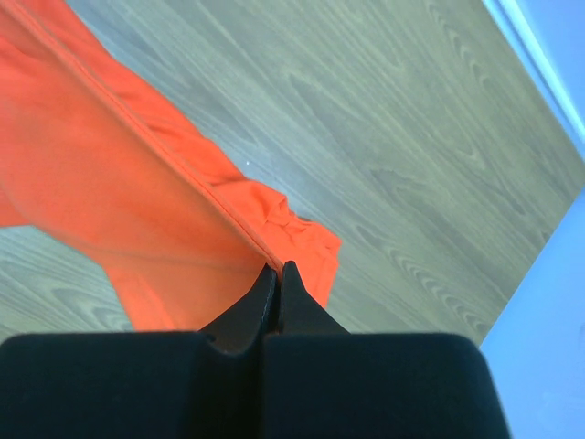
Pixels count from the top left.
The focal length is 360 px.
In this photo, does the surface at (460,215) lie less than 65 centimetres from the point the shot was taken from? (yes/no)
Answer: Yes
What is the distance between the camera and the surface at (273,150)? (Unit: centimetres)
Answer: 35.2 centimetres
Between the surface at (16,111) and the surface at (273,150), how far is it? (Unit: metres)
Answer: 0.205 metres
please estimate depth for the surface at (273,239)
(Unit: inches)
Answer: 14.0 inches
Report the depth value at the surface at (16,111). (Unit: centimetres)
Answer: 26.1 centimetres
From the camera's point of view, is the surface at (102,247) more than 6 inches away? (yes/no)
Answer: Yes
